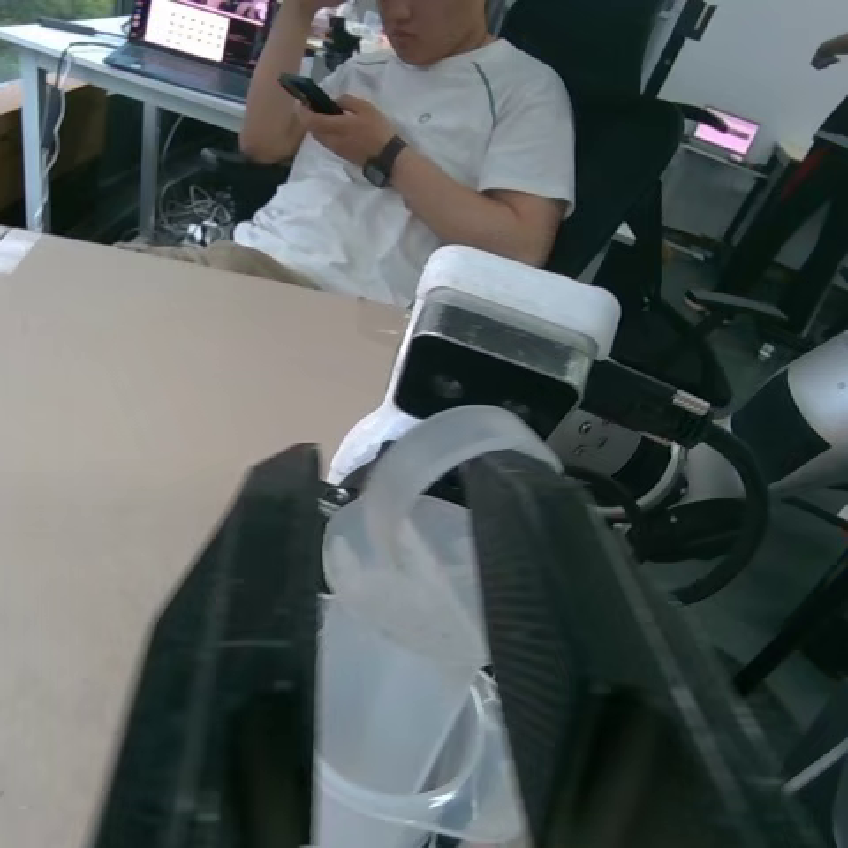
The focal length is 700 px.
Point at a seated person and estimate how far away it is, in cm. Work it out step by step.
Position in the image: (419, 142)
Edges: (246, 112), (574, 183)
Apparent size = √((574 − 246)² + (183 − 112)²) = 336 px
Physical size ≈ 49.0 cm
Distance = focal length × physical size / apparent size = 700 × 49.0 / 336 = 102.1 cm
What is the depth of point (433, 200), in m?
0.938
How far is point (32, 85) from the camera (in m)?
1.306
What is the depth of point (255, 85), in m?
1.029
